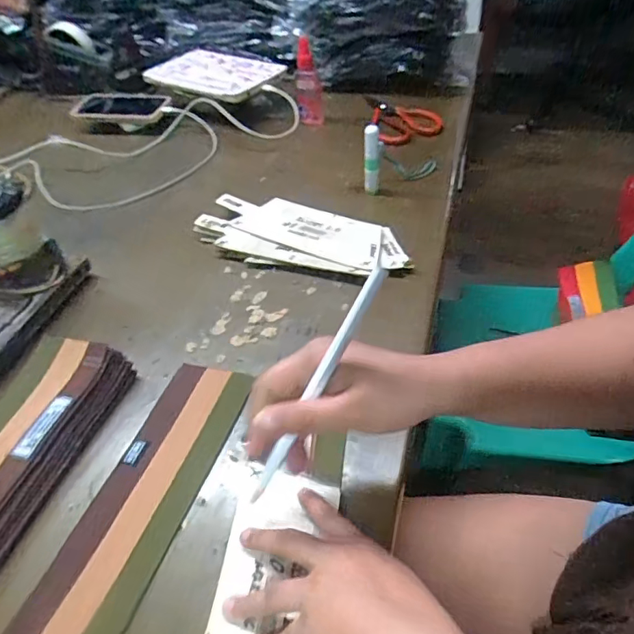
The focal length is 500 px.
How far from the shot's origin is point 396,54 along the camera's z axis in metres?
0.89

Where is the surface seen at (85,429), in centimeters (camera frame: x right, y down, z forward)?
(-19.6, 10.0, 43.4)

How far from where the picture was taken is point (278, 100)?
0.88 meters

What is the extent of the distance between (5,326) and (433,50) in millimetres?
770

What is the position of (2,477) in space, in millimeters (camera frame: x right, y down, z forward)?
(-241, 126, 390)

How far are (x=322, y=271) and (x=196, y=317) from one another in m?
0.14

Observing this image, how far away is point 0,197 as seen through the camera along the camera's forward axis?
503mm

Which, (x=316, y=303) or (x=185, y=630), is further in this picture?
(x=316, y=303)

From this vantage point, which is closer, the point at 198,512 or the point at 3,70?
the point at 198,512

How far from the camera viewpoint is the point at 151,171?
0.89 m

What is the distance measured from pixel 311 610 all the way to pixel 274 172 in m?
0.69

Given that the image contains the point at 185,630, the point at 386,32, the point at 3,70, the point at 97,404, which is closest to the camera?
the point at 185,630

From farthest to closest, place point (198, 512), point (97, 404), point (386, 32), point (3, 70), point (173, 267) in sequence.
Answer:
point (3, 70)
point (386, 32)
point (173, 267)
point (97, 404)
point (198, 512)

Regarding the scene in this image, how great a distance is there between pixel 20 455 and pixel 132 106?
811 millimetres

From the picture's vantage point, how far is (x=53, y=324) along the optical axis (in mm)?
544

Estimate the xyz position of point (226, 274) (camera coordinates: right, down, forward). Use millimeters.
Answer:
(-101, -44, 589)

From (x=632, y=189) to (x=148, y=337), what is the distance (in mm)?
1504

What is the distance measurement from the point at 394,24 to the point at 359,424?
2.552 feet

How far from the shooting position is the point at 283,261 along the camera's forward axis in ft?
1.90

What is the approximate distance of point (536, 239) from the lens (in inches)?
68.42

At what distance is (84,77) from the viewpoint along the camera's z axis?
1.03 metres

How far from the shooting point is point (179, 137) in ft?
2.89

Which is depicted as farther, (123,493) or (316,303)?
(316,303)
